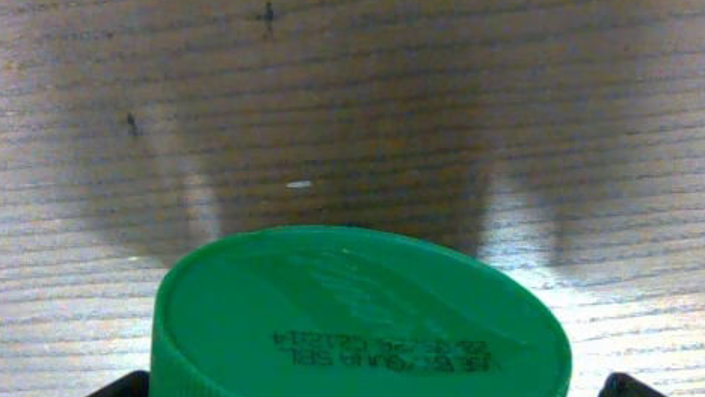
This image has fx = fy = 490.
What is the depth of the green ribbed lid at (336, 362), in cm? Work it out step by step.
Physical size ≈ 6.4 cm
Edge pixels: (151, 362), (569, 362)
Size in the image = 569 − 151 = 418 px
Distance from the camera = focal length × physical size ÷ size in the image = 490 × 6.4 ÷ 418 = 7.5 cm
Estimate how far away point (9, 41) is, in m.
0.098
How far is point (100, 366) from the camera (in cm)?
12.4
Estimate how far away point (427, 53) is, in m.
0.098
